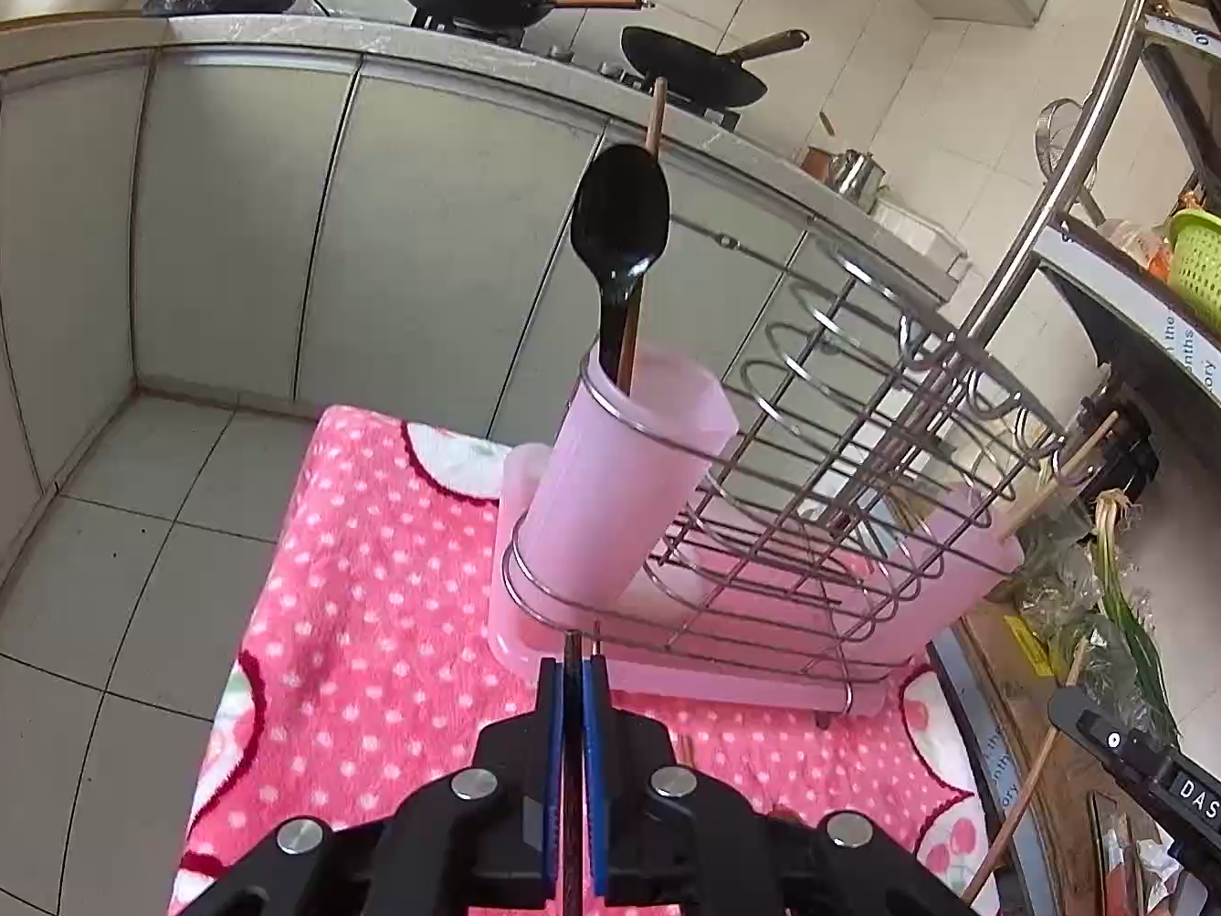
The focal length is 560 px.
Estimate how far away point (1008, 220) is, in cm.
75.3
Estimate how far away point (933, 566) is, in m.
0.264
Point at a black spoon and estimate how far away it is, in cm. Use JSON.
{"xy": [622, 217], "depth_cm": 17.0}
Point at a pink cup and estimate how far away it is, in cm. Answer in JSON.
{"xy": [626, 479], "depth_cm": 20.3}
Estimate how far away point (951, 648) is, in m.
0.468
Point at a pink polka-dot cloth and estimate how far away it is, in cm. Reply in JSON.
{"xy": [359, 645], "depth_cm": 26.2}
